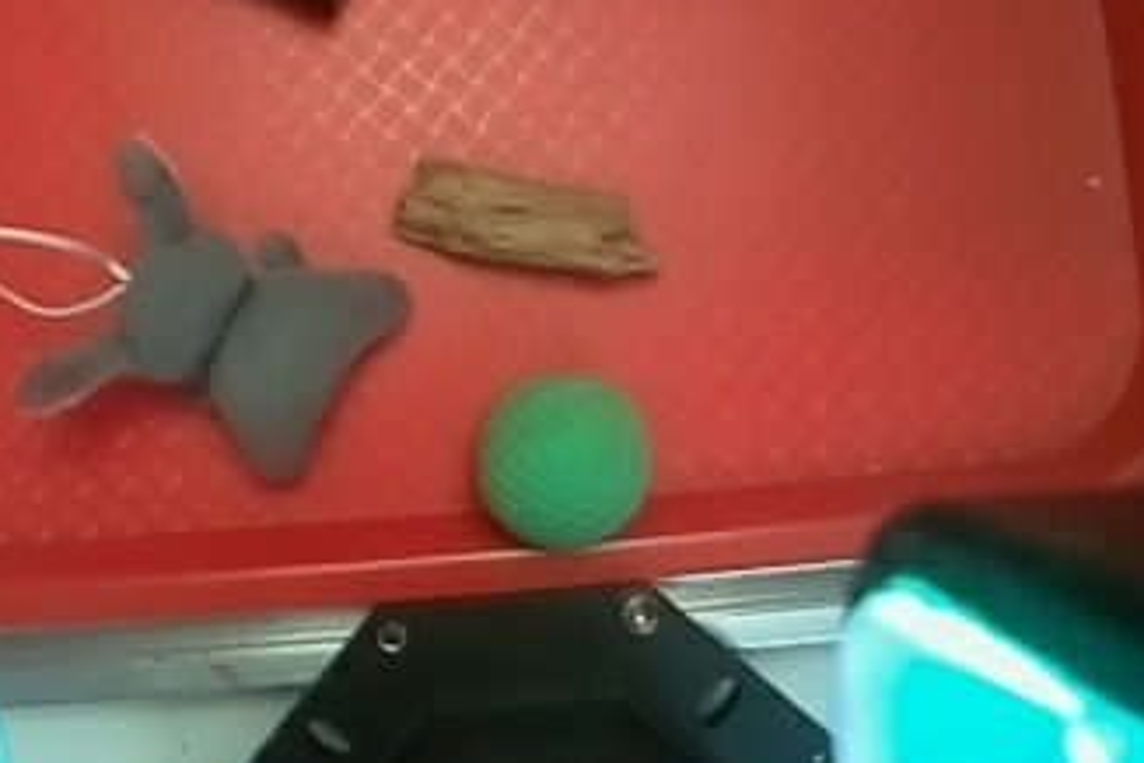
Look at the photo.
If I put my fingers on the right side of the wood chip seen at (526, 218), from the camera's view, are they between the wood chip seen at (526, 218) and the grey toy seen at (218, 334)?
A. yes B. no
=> B.
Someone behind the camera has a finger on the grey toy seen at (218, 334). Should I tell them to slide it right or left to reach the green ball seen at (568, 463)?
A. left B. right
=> B.
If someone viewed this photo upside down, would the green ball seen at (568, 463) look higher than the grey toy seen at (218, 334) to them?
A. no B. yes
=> B.
